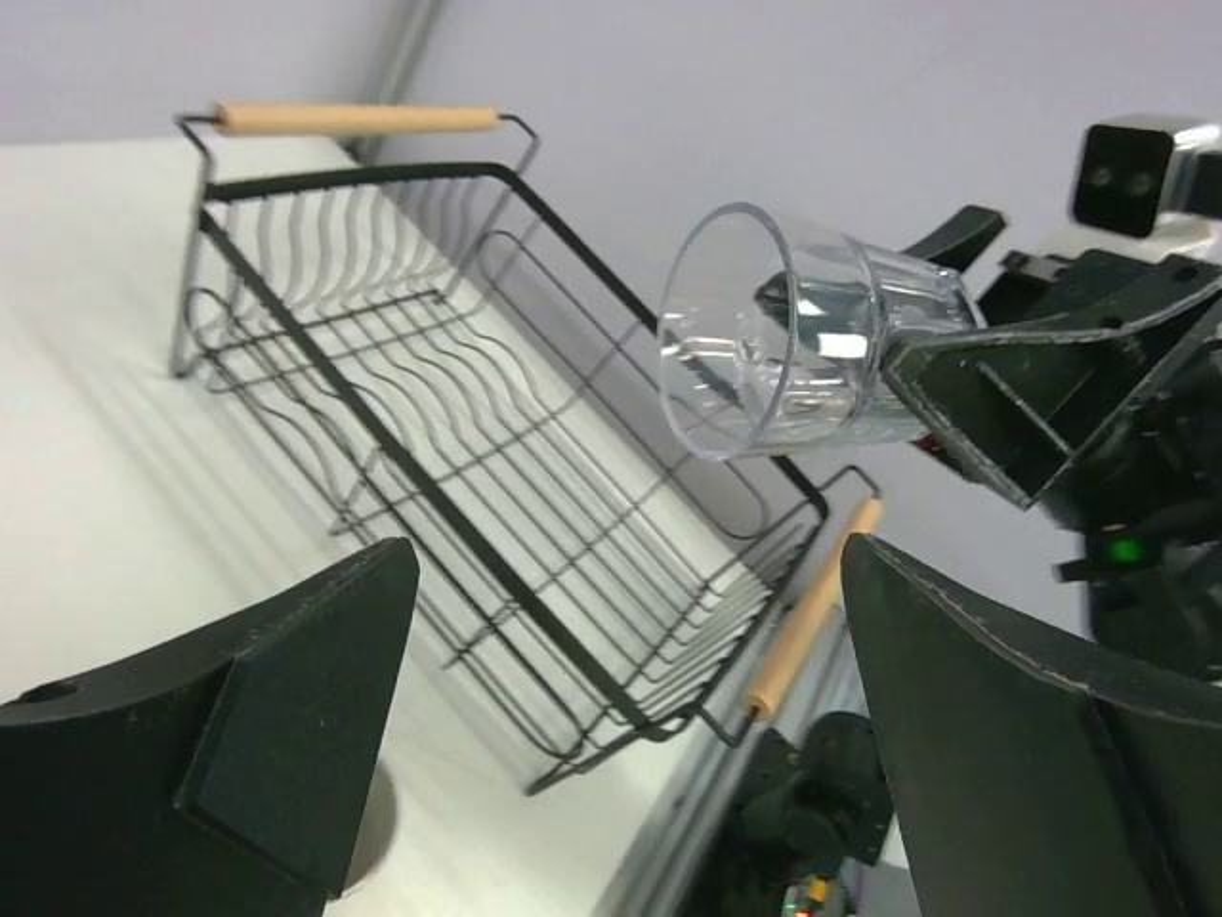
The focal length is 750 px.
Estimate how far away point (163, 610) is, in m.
0.43
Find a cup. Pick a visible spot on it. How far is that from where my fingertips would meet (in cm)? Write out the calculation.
Where the fingertips would meet: at (625, 556), depth ≈ 14.9 cm
Cup: at (753, 348), depth ≈ 26.4 cm
Ahead = object depth - fingertip depth = 26.4 - 14.9 = 11.5 cm
Right of the fingertips ≈ 4.6 cm
Down from the fingertips ≈ -5.8 cm
Straight-line distance = sqrt(ahead^2 + right^2 + down^2) = sqrt(11.5^2 + 4.6^2 + (-5.8)^2) = 13.7 cm
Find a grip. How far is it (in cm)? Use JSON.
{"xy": [239, 119], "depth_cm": 42.8}
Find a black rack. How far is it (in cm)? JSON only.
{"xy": [413, 325], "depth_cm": 69.5}
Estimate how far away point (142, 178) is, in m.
0.61
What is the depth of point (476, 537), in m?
0.41
